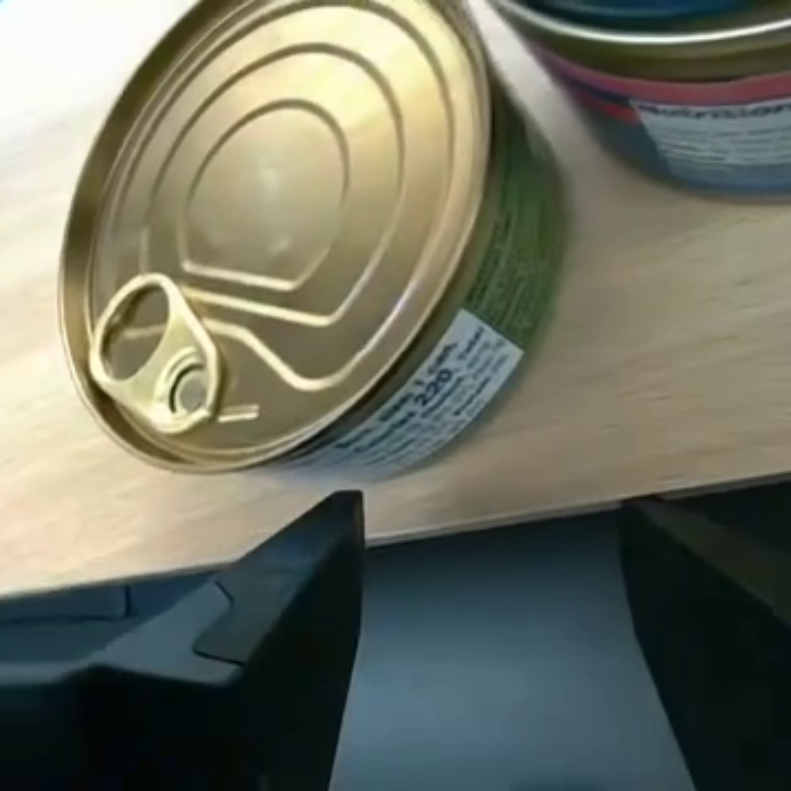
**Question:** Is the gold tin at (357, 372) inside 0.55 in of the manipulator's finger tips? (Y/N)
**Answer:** N

